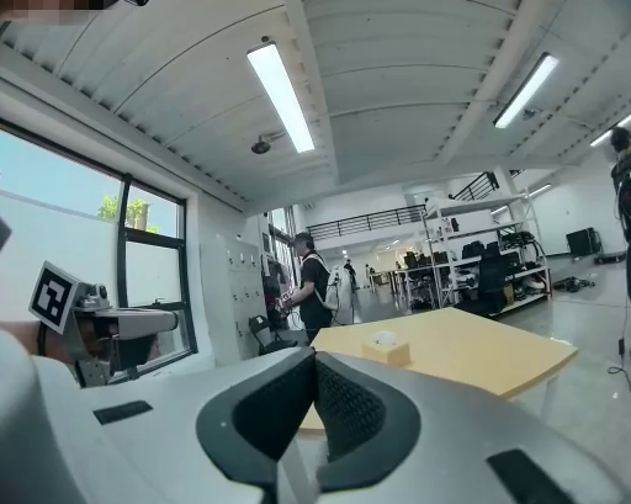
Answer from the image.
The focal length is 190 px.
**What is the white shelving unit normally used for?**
It is used for storing equipment and other items off the floor.

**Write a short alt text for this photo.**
A wide-angle view from a robot gripper shows a bright indoor workspace with people and shelves in the background.

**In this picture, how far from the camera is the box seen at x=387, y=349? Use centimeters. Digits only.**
58

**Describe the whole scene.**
The photo shows a large, bright room with a white ceiling, long ceiling lights and a big window on the left. A light wooden-coloured table with a small box on it stands beyond the dark gripper jaws. Further back there are people, a rack full of equipment and an upper level with a black railing.

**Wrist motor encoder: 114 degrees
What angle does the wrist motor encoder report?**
The wrist motor encoder reports 114 degrees.

